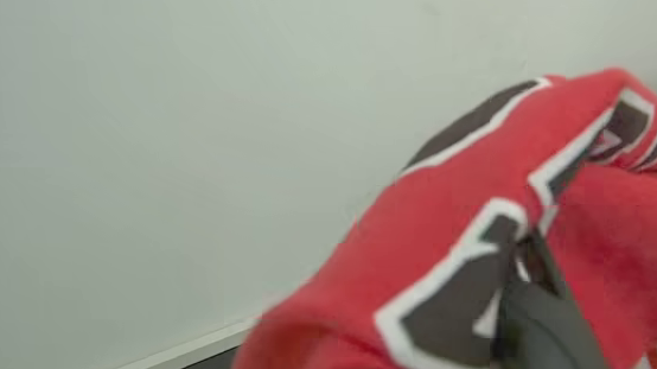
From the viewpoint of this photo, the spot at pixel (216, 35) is 0.547 meters away.
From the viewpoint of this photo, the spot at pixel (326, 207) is 0.712 meters away.
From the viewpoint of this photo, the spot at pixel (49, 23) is 0.485 meters away.
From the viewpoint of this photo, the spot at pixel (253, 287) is 0.719 meters away.
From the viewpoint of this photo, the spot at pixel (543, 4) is 0.714 meters away.
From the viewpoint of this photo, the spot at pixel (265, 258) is 0.706 meters away.
